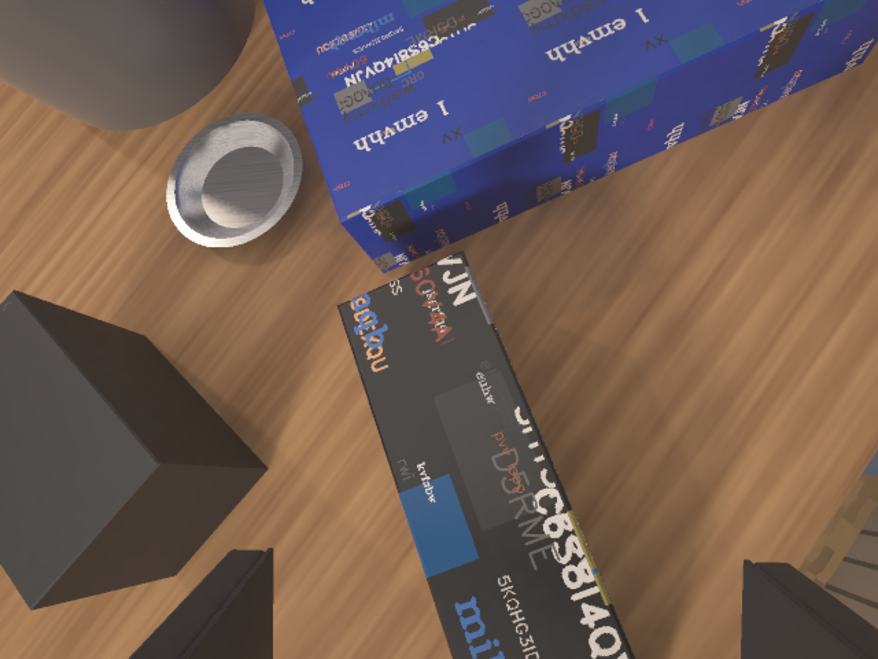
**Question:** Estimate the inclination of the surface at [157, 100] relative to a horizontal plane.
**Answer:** 79 deg

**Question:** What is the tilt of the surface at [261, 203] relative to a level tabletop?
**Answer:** 0 deg

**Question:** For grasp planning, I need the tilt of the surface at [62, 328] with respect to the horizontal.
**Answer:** 90 deg

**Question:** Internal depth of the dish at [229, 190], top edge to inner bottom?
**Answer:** 6 millimetres

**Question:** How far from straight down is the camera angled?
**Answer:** 19 deg

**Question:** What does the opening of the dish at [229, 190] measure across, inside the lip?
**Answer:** 49 millimetres

